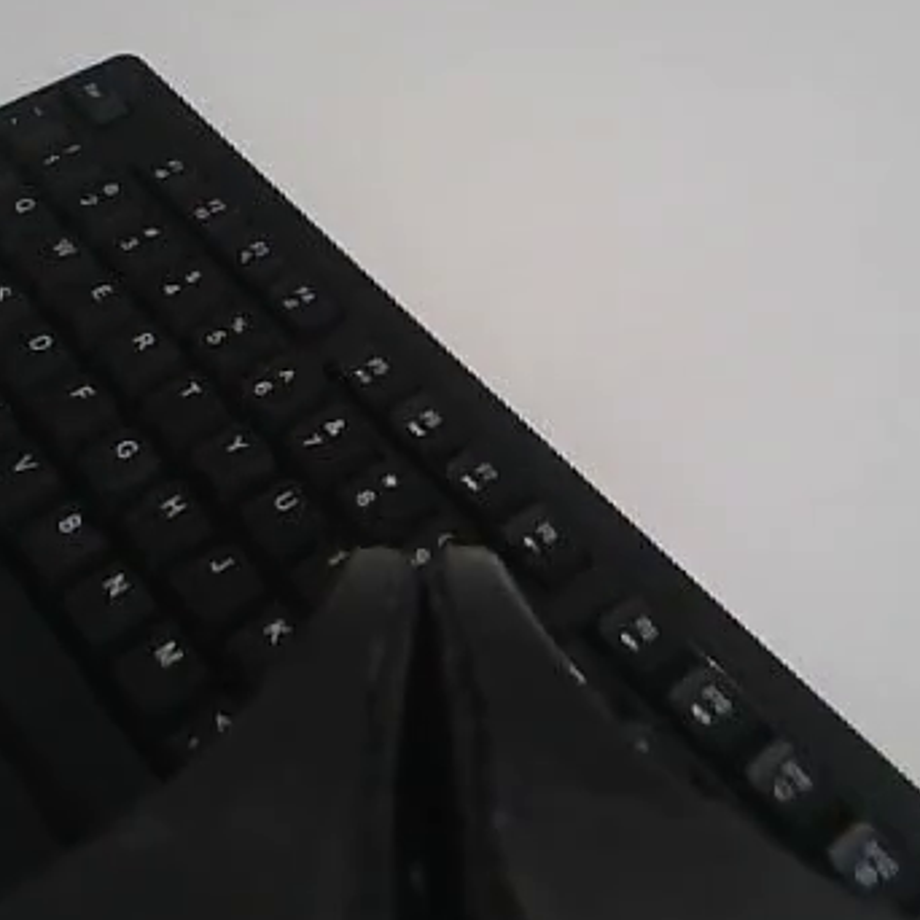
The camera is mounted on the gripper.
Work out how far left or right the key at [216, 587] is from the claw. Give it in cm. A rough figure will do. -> left 4
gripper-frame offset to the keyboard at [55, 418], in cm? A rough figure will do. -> left 8, down 4, forward 17
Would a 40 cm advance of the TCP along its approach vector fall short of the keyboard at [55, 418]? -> No
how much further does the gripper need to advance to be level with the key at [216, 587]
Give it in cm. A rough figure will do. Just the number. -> 13
